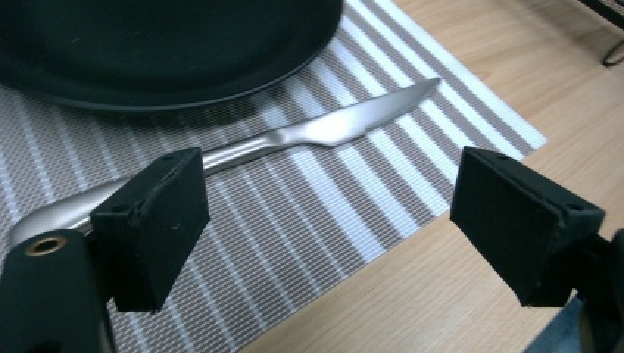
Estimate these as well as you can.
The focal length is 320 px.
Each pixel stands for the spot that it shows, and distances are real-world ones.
Question: If I drew a straight line from the spot at (211, 152) to the spot at (84, 243), how long would it be?
Answer: Roughly 0.089 m.

Question: Give a pixel on a knife, and its distance along the optical axis in metres. (Use "None" if it's out of view.)
Answer: (295, 136), 0.163 m

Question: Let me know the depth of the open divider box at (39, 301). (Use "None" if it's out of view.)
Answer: None

Question: Please report the distance between the lens and the spot at (424, 268).
Answer: It's 0.144 m away.

